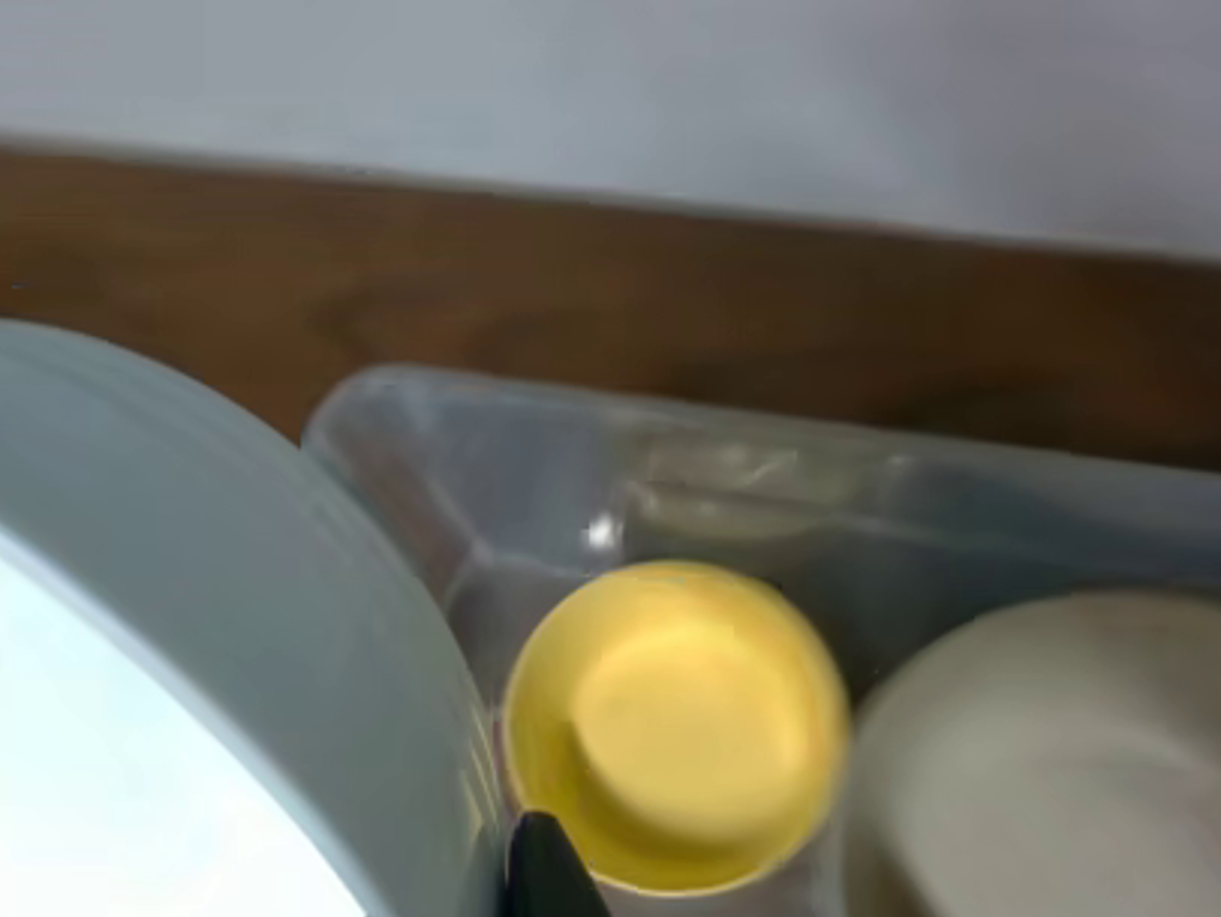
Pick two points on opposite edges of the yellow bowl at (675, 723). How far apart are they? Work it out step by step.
Physical size ≈ 11.5 cm
Opposite edges: (675, 563), (675, 894)
Size in the image = 894 - 563 = 331 px
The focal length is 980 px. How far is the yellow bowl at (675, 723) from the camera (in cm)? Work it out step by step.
Distance from the camera = focal length · physical size / size in the image = 980 · 11.5 / 331 = 34.0 cm
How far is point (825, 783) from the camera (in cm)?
32.3
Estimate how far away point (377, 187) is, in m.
0.558
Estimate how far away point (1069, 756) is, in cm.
28.7
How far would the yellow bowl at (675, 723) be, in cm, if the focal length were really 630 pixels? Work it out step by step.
Distance from the camera = focal length · physical size / size in the image = 630 · 11.5 / 331 = 21.9 cm
